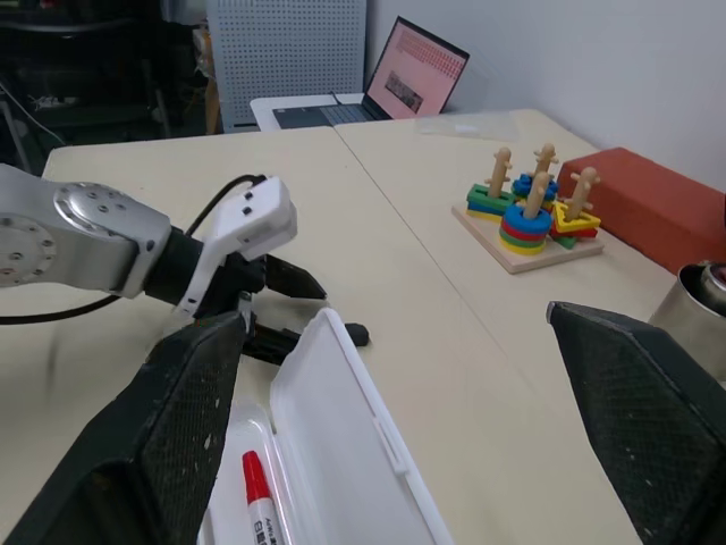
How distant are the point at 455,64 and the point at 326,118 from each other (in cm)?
37.4

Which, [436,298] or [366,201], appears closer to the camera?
[436,298]

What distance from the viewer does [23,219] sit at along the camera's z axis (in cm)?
23.8

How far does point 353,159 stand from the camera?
2.079 ft

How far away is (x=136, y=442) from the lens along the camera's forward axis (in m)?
0.057

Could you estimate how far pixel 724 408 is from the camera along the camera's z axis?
6.1 centimetres

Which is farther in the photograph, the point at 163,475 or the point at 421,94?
the point at 421,94

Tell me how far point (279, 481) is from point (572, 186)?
0.471 metres

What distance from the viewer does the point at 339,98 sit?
1284mm

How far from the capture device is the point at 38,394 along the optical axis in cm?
30.1

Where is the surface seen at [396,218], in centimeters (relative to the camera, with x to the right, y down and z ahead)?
(4.5, -6.3, 52.1)

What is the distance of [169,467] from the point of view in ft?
0.208

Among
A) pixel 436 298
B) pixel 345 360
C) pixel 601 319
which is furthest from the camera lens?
pixel 436 298

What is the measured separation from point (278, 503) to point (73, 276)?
0.185 meters

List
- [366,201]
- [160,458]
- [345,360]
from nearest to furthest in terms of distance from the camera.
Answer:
[160,458] < [345,360] < [366,201]

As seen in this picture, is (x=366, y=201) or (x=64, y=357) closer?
(x=64, y=357)

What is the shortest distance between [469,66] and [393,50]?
0.210 m

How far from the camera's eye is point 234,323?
0.095m

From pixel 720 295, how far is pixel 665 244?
0.155m

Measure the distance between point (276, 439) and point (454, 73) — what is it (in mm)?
854

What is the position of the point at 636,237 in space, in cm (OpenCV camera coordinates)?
(31.5, -3.9, 50.0)

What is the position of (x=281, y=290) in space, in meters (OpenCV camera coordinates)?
(-0.063, 0.015, 0.369)

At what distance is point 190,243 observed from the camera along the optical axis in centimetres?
30.6
